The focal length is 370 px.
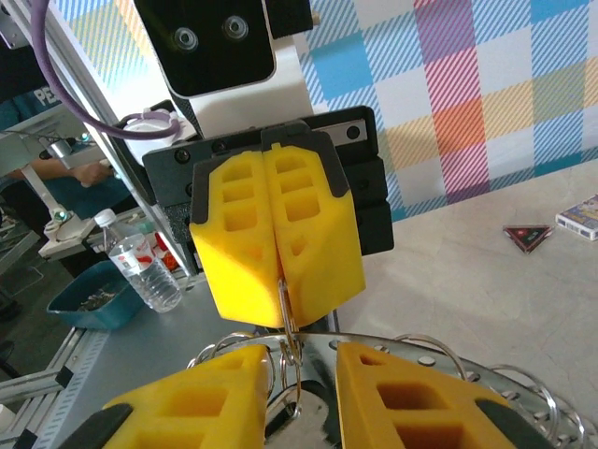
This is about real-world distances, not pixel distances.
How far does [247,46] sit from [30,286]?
12.593 feet

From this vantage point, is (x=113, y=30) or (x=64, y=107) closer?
(x=113, y=30)

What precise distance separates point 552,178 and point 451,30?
31.5 centimetres

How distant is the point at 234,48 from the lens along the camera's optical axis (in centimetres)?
13.6

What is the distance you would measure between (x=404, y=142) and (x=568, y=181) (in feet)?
0.94

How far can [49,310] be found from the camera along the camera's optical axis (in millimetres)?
788

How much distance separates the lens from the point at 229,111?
160 mm

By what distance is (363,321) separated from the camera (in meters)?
0.54

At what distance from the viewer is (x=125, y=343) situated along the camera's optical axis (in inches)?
27.31

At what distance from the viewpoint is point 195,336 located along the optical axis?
642mm

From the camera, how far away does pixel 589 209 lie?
535mm

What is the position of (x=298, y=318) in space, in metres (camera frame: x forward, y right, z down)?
(0.095, 0.001, 0.024)

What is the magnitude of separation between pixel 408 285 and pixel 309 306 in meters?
0.51

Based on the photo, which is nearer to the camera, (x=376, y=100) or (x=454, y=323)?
(x=454, y=323)

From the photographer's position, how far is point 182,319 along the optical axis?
0.69m

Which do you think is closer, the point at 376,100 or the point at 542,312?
the point at 542,312

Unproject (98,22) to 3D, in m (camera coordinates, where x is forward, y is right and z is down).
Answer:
(0.580, -0.313, -0.323)

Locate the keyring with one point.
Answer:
(289, 327)
